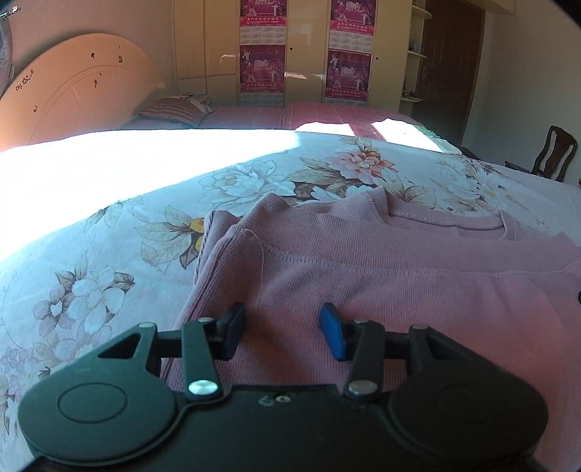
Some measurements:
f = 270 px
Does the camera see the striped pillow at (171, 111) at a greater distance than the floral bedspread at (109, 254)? Yes
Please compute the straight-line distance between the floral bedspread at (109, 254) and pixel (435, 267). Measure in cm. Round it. 26
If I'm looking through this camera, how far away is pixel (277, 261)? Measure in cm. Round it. 18
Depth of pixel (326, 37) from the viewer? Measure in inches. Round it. 69
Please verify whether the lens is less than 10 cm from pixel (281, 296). No
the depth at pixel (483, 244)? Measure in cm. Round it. 20
